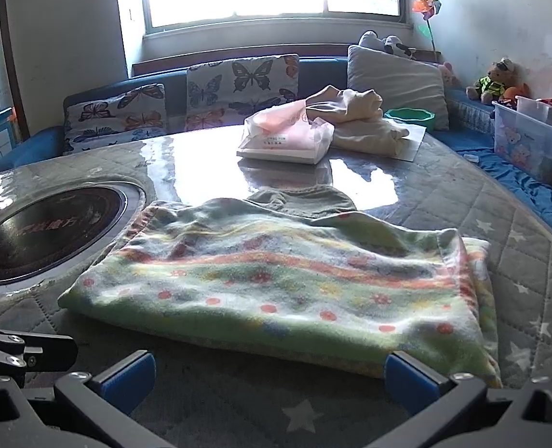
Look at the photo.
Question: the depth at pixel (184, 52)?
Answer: 237.3 centimetres

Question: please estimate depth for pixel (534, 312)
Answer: 21.6 centimetres

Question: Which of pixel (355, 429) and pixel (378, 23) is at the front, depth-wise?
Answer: pixel (355, 429)

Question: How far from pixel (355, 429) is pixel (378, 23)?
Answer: 298.3 centimetres

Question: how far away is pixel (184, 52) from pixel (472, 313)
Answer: 267.2 centimetres

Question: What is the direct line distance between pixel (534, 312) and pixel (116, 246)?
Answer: 34.8 centimetres

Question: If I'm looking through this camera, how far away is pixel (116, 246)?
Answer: 29.0 centimetres

